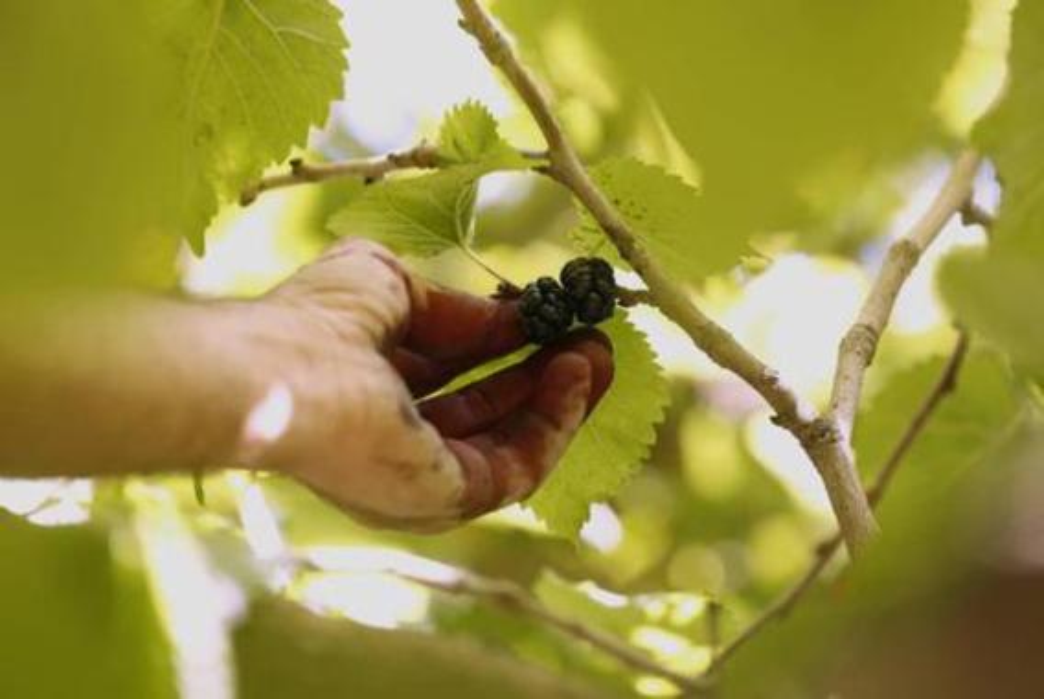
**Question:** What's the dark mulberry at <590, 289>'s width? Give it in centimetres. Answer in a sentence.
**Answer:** To fit around the dark mulberry at <590, 289>, the fingers should spread 1.6 centimetres.

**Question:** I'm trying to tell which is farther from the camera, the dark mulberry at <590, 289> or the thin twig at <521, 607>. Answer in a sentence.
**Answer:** Comparing the thin twig at <521, 607> and the dark mulberry at <590, 289>, the more distant object is the thin twig.

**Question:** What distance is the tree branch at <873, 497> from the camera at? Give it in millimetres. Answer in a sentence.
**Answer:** The distance between the lens and the tree branch at <873, 497> is 807 millimetres.

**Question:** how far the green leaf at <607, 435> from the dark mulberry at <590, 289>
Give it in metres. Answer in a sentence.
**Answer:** From the green leaf at <607, 435> to the dark mulberry at <590, 289> it is 0.062 metres.

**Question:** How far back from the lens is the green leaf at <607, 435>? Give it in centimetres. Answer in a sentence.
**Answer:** The estimated depth of the green leaf at <607, 435> from the camera is 72.7 centimetres.

